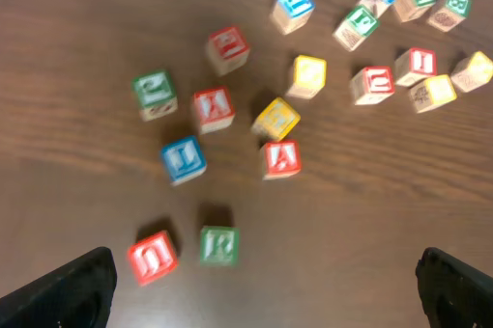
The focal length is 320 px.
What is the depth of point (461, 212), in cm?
34.8
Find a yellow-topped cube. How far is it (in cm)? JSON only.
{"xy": [277, 119], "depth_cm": 29.1}
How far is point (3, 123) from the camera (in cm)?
26.8
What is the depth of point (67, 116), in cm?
28.0
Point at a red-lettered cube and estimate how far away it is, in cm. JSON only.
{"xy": [153, 259], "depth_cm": 24.4}
